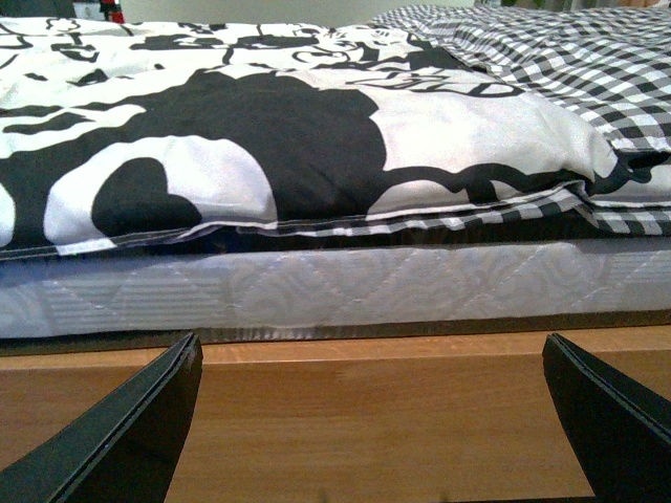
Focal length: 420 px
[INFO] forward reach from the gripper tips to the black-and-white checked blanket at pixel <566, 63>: 36 centimetres
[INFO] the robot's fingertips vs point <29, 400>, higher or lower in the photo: higher
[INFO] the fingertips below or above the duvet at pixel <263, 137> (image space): below
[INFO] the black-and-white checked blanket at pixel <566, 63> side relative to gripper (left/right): right
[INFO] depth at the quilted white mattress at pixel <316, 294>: 25 centimetres
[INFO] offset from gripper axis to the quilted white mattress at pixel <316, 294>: left by 2 centimetres, down by 8 centimetres
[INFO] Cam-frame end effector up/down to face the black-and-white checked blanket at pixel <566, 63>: up
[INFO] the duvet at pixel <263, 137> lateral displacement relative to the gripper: left by 5 centimetres
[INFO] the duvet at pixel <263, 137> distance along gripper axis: 16 centimetres
